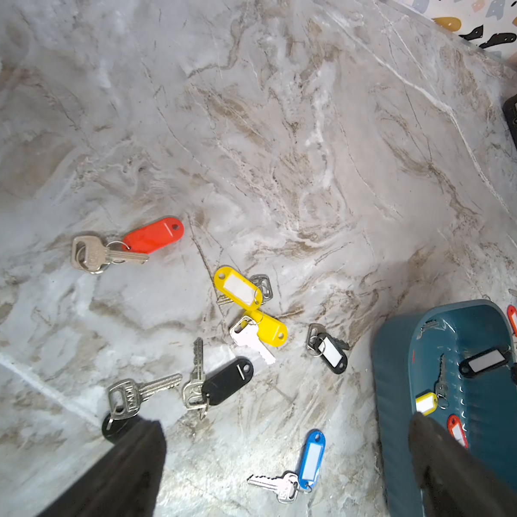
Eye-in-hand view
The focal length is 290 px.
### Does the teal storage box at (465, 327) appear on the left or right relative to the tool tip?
right

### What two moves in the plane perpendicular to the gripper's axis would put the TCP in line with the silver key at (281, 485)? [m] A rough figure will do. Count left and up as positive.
0.01, -0.20

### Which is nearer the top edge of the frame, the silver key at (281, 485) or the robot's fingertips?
the robot's fingertips

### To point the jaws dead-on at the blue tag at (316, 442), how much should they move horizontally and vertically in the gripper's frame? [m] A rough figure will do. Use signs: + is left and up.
-0.03, -0.18

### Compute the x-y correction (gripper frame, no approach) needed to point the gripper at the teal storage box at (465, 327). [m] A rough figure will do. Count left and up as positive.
-0.22, -0.14

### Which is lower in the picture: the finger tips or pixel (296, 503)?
pixel (296, 503)

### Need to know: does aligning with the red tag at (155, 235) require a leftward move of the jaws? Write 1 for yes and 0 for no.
1

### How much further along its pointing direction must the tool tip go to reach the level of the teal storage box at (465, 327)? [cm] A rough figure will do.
23

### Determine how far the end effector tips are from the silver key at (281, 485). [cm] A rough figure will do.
22

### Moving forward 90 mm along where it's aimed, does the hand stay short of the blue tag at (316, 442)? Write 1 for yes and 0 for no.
1

